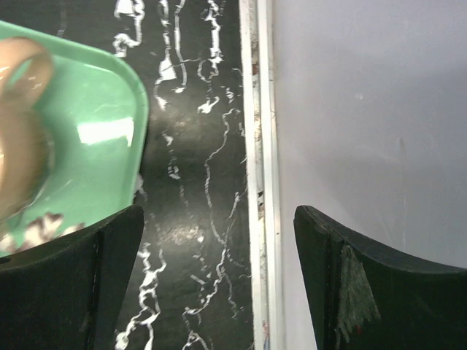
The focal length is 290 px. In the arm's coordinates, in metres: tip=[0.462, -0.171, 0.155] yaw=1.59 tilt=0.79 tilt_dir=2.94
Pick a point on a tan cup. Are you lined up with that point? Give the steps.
Tan cup: pixel (25, 142)
Where the gripper would land, going straight down: (191, 179)
Offset right in the image ≈ -0.110 m
Offset up in the image ≈ 0.034 m
Image right, in the arm's axes = (cos(yaw), sin(yaw)) = (cos(1.59), sin(1.59)) = (-0.019, 1.000)
Image up, in the arm's axes = (-sin(yaw), cos(yaw)) = (-1.000, -0.019)
Move = offset right × image right + offset up × image up = -0.110 × (-0.019, 1.000) + 0.034 × (-1.000, -0.019) = (-0.032, -0.111) m
Goal = tip + move = (0.462, -0.171) + (-0.032, -0.111) = (0.430, -0.282) m
Length of the move = √((-0.032)² + (-0.111)²) = 0.116 m
Lined up (within 0.02 m)? 0.116 ≥ 0.02, so no
